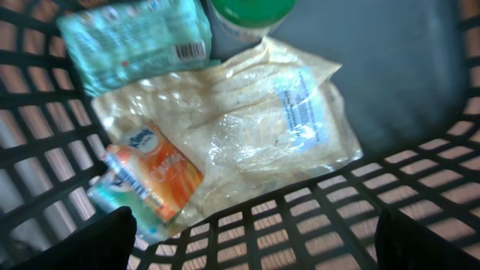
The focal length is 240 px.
If a detector's box for the green pack at (133, 41) landed squarely on the jar lid at (250, 13), is the box displaced to the right or left of where it belongs?
Right

Were the green pack at (133, 41) dragged directly away from the gripper, would it drift left or right in this view?
Left

